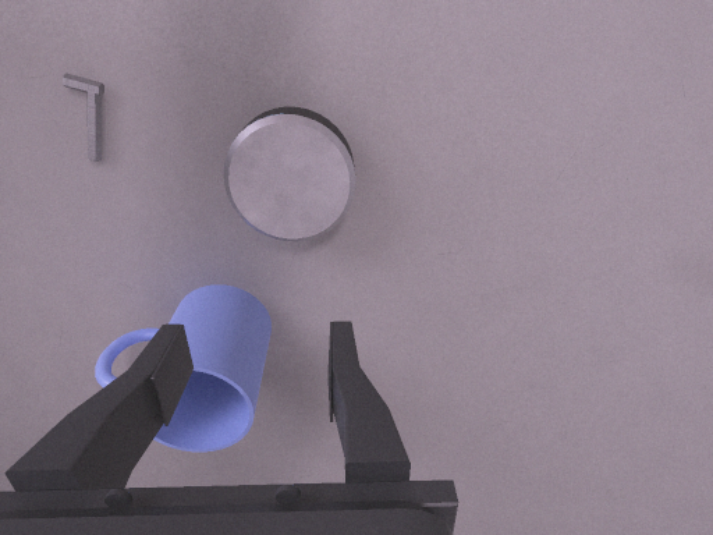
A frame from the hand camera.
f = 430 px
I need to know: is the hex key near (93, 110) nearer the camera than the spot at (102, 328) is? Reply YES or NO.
YES
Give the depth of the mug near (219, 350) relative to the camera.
about 0.289 meters
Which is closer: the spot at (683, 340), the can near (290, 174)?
the can near (290, 174)
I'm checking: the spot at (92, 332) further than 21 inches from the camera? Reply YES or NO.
NO
